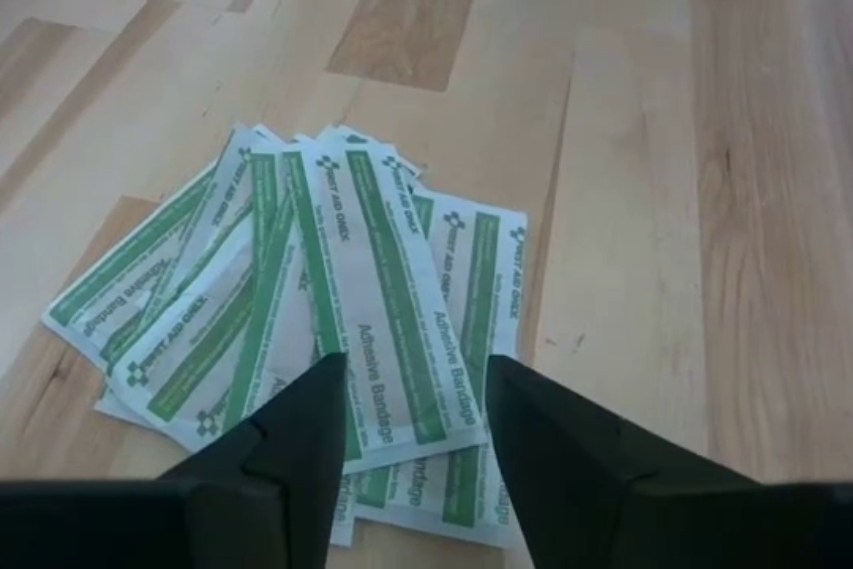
By how much, and which way, is the white packet at [379, 318] off to the side of the gripper? I need it in centimeters. Reply in plain English.
Centering the tool tip on the white packet at [379, 318] calls for a sideways translation of 0.8 centimeters left.

